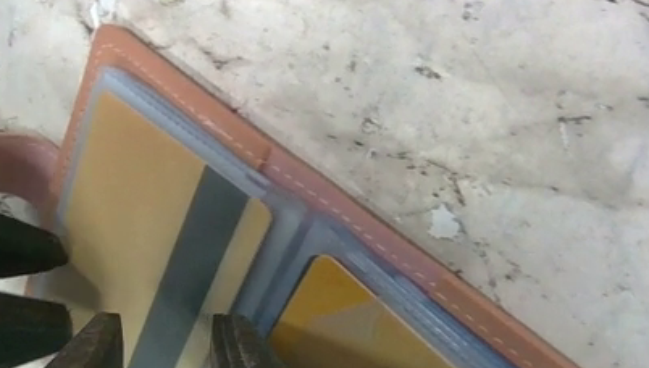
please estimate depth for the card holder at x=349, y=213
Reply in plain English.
I'd say 5.5 inches.
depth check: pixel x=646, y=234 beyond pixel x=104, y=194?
No
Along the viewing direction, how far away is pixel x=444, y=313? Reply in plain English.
Roughly 5.1 inches.
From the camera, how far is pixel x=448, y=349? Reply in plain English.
5.1 inches or so.
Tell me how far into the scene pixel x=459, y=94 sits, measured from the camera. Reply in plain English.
The camera is 5.0 inches from pixel x=459, y=94.
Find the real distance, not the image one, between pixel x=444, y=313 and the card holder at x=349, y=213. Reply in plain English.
Around 1.0 inches.
